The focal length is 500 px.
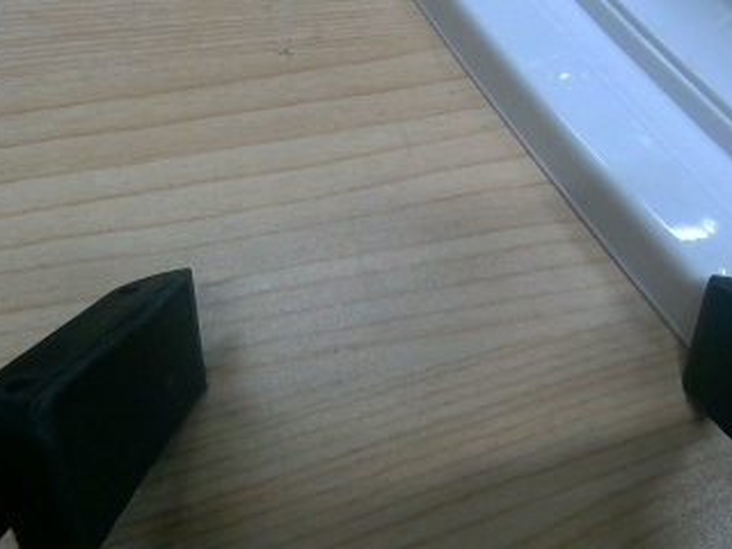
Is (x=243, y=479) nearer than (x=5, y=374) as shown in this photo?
No

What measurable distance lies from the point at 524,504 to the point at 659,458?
2.7cm

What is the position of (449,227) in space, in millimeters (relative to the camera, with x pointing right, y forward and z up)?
(19, 111, 10)

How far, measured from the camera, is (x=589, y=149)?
11.3 cm

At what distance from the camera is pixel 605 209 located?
4.27 inches

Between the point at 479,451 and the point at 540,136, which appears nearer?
the point at 479,451

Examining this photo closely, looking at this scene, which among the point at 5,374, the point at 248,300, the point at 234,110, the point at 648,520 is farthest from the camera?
the point at 234,110

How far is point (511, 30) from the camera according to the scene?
13.1 centimetres

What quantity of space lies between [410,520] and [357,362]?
0.099ft

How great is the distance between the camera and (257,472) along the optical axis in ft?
0.30

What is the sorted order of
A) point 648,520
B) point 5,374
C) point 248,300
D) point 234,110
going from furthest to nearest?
1. point 234,110
2. point 248,300
3. point 648,520
4. point 5,374

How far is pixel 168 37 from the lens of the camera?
141 mm

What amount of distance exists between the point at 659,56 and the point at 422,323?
10.0 centimetres

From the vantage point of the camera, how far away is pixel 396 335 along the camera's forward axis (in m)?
0.10

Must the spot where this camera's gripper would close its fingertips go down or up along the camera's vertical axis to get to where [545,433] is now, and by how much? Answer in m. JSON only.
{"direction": "down", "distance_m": 0.023}

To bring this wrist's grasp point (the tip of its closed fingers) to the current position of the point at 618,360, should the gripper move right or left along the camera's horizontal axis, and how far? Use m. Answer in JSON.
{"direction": "right", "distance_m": 0.034}

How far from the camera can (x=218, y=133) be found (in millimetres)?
125

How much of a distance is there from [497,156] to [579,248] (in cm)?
3.0

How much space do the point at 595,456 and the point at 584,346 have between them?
2.1cm

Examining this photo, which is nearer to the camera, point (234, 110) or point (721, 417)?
point (721, 417)

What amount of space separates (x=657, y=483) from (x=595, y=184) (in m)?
0.06

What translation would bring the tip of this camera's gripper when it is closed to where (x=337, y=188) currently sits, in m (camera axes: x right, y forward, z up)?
(-0.024, 0.004, 0.028)

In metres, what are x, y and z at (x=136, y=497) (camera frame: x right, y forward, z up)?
(-0.041, 0.091, -0.040)

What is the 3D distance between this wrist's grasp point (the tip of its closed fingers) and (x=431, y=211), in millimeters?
22

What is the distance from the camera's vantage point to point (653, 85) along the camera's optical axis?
0.408ft

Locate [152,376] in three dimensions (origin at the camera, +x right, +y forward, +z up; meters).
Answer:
(-0.032, 0.077, -0.015)

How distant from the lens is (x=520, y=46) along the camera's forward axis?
0.13 meters
